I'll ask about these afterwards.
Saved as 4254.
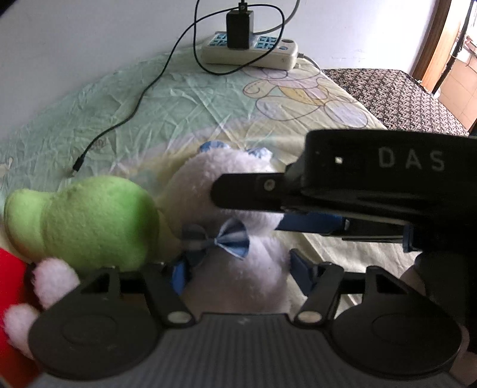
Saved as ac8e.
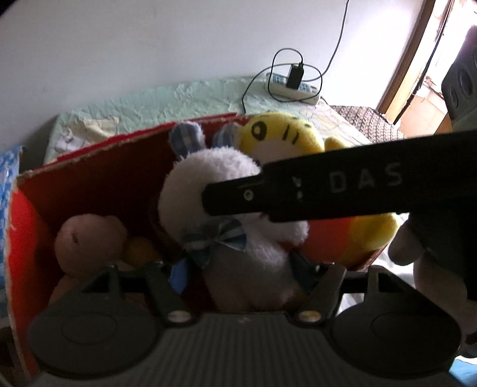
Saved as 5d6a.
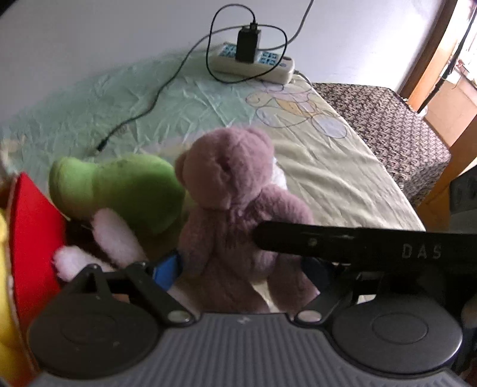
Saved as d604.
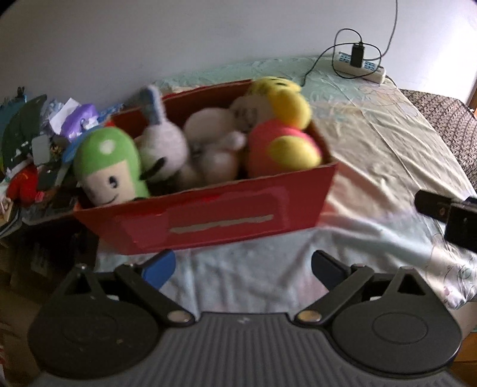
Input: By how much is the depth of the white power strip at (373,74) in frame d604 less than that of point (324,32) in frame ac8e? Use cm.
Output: 11.0
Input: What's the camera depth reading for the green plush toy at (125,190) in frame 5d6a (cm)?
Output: 15.2
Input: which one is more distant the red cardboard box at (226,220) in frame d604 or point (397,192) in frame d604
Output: point (397,192) in frame d604
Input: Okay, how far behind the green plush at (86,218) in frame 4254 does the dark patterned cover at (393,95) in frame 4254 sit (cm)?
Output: 45.8
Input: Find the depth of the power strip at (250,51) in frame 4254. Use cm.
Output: 30.3
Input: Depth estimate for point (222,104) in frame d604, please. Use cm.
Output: 32.2
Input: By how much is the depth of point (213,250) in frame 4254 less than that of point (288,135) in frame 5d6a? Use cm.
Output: 19.5
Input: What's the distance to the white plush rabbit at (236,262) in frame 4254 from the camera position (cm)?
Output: 11.6
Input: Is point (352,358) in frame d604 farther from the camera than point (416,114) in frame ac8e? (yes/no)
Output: no
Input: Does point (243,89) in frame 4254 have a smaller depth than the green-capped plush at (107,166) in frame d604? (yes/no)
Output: no
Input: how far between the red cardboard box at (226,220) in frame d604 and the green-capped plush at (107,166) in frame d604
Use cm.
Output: 13.9
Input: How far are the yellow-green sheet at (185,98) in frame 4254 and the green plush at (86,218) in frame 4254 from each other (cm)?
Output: 23.1
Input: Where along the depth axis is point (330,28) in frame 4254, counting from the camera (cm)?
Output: 46.9
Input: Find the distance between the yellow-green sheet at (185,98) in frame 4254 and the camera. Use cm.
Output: 27.8
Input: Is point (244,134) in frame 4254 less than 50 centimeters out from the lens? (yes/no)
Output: yes
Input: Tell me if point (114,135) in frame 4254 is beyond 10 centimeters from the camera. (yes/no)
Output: yes
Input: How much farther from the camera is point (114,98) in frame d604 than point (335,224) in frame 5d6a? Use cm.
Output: 39.9
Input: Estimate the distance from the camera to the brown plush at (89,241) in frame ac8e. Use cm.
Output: 13.1
